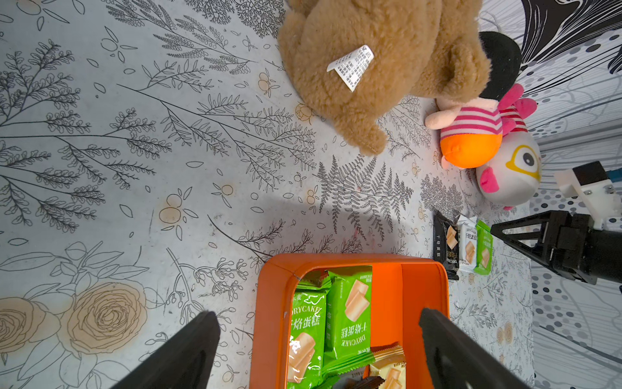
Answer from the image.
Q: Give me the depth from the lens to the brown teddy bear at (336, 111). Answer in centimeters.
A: roughly 18.8 centimeters
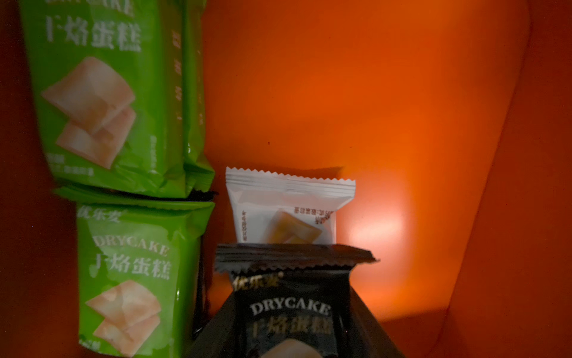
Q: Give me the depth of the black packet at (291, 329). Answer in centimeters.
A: roughly 6.6 centimeters
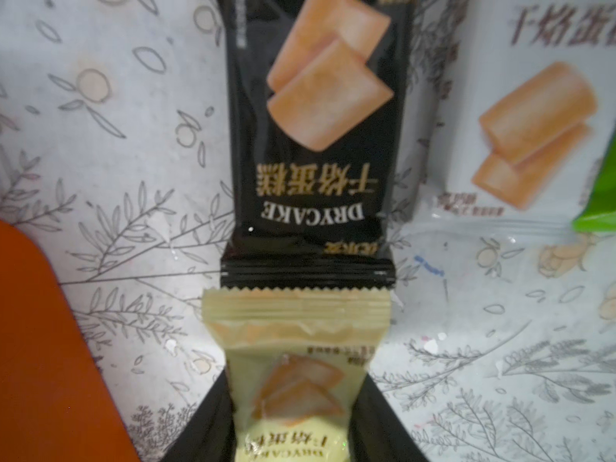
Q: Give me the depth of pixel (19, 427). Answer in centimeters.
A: roughly 6.8 centimeters
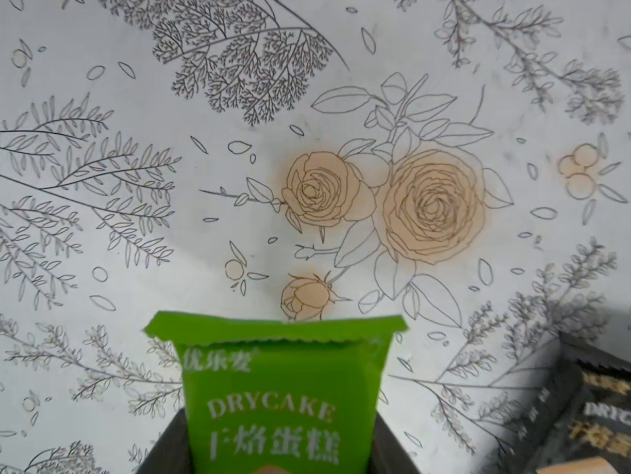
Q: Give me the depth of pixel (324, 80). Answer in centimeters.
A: roughly 12.1 centimeters
